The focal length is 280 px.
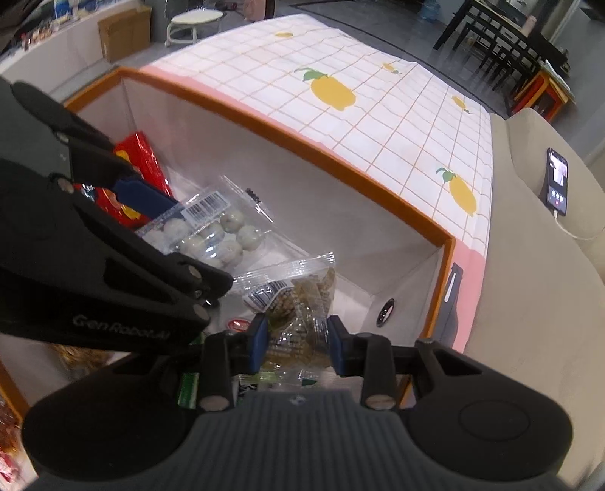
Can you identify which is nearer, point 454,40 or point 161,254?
point 161,254

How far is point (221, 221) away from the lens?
16.4 cm

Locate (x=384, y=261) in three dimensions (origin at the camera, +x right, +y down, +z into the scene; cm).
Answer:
(6.3, 0.4, 20.0)

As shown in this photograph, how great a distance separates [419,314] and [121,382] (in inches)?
5.53

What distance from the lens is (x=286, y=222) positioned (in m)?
0.230

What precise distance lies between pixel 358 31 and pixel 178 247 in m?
2.343

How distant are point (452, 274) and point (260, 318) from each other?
0.247 m

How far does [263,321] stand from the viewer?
0.123 meters

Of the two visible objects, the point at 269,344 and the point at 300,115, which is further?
the point at 300,115

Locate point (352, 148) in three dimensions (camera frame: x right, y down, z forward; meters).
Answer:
(0.068, -0.134, 0.335)

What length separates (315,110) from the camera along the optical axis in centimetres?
35.6

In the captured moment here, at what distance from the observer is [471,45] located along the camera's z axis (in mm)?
2547

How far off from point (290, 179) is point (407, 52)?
2289 mm

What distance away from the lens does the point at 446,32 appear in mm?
1838

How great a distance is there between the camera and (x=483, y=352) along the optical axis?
25.8cm

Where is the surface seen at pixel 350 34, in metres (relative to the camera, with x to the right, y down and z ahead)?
(0.373, -1.584, 1.560)

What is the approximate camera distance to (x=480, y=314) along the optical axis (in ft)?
0.911

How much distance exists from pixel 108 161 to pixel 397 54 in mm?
2186

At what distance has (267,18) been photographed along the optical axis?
1.304 m

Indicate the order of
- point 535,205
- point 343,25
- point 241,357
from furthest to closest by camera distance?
point 343,25 > point 535,205 > point 241,357

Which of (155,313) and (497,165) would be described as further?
(497,165)

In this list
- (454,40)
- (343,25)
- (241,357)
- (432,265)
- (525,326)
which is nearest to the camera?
(241,357)

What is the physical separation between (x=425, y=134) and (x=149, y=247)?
17.38 inches
